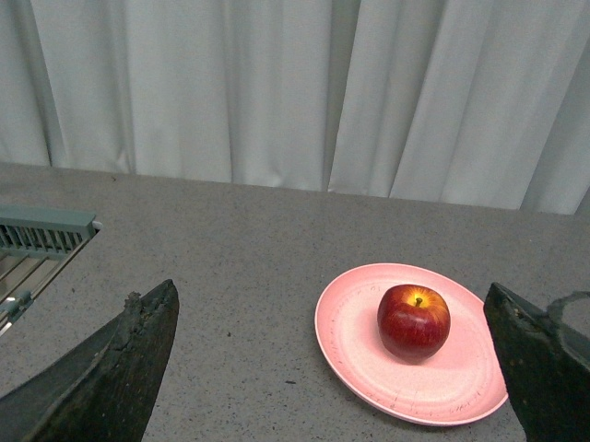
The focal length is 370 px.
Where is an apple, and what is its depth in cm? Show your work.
Location: (415, 320)
Edges: (413, 284), (413, 361)
Span in the image = 361 - 284 = 77 px
Physical span: about 8.3 cm
Depth = focal length * physical span / span in the image = 370 * 8.3 / 77 = 39.9 cm
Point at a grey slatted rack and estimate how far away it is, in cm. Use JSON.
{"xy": [36, 243], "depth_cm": 66.0}
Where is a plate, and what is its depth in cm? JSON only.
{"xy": [356, 345], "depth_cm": 43.3}
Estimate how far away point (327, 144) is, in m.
0.73
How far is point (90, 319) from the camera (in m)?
0.45
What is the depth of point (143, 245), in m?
0.59
